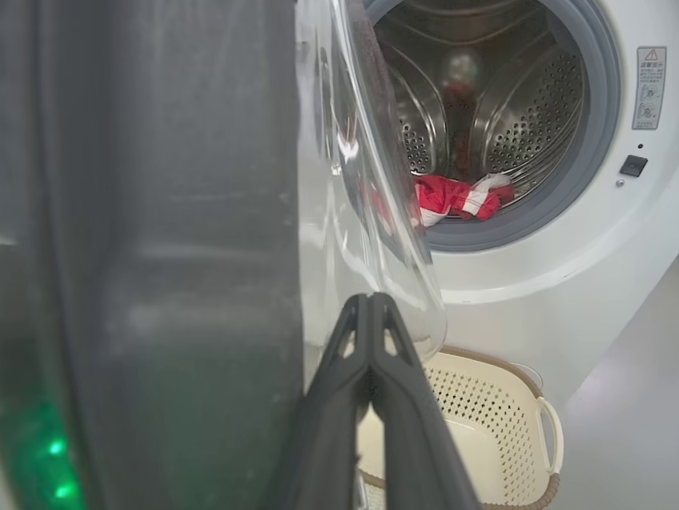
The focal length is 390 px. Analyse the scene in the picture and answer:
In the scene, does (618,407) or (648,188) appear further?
(618,407)

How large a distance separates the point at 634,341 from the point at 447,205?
2.032ft

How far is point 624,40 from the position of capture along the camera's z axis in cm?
33.6

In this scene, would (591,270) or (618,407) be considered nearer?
(591,270)

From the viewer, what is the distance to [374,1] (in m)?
0.37

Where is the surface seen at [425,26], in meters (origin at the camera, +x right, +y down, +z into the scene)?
(0.159, -0.422, 0.685)

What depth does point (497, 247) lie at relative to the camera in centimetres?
51.5

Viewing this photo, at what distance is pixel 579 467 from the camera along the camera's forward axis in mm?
589

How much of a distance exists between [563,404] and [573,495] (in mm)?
135

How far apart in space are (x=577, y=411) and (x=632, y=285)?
318 mm

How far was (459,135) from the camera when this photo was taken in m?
0.80

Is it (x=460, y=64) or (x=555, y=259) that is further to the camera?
(x=460, y=64)

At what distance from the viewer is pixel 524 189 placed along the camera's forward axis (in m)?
0.51

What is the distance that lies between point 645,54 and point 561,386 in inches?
19.48

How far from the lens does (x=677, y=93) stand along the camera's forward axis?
345 mm

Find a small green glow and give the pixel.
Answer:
(58, 473)

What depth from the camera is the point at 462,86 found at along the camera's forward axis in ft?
2.46

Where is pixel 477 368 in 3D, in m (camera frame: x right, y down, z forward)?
(0.220, 0.181, 0.606)
